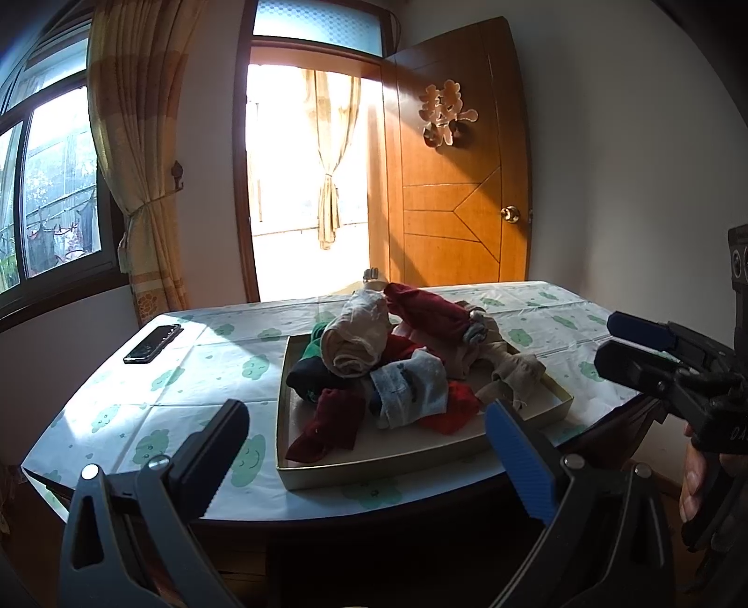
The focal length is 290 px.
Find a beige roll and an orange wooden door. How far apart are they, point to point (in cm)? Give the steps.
Beige roll: at (358, 342), depth: about 29.2 cm
Orange wooden door: at (458, 187), depth: about 107.6 cm
Offset in the image plane: about 70.6 cm
Depth offset = 107.6 - 29.2 = 78.4 cm
Straight-line distance = sqrt(offset in the image plane^2 + depth offset^2) = sqrt(70.6^2 + 78.4^2) = 105.5 cm
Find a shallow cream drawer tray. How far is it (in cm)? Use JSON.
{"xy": [374, 473], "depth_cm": 21.3}
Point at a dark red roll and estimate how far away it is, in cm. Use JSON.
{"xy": [428, 311], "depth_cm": 36.2}
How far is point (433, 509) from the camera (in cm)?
19.2
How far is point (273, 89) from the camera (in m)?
2.12
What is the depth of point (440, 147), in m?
1.07
